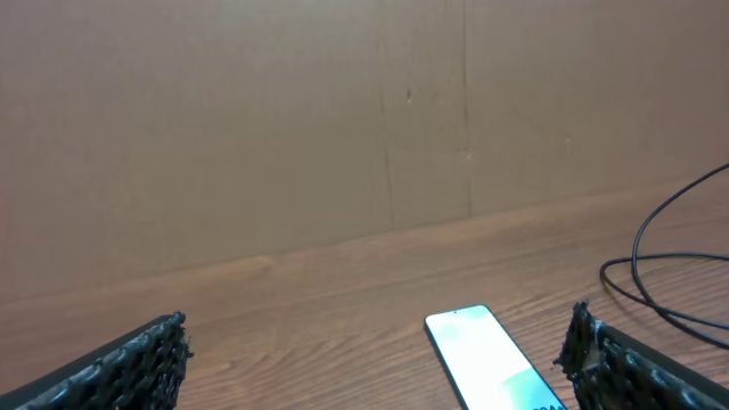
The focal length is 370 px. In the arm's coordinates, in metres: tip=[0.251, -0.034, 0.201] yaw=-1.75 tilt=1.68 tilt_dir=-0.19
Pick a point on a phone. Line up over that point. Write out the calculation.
Phone: pixel (497, 380)
Where the gripper would land: below the image
Gap right in the image ≈ 0.095 m
Gap up in the image ≈ 0.175 m
Image right, in the arm's axes = (cos(yaw), sin(yaw)) = (cos(-1.75), sin(-1.75)) = (-0.178, -0.984)
Image up, in the arm's axes = (-sin(yaw), cos(yaw)) = (0.984, -0.178)
Move = gap right * image right + gap up * image up = 0.095 * (-0.178, -0.984) + 0.175 * (0.984, -0.178) = (0.155, -0.125) m
Target = tip + move = (0.251, -0.034) + (0.155, -0.125) = (0.406, -0.159) m
Distance to move = sqrt(0.155^2 + (-0.125)^2) = 0.199 m
Lined up before moving (within 0.02 m)? 0.199 >= 0.02, so no
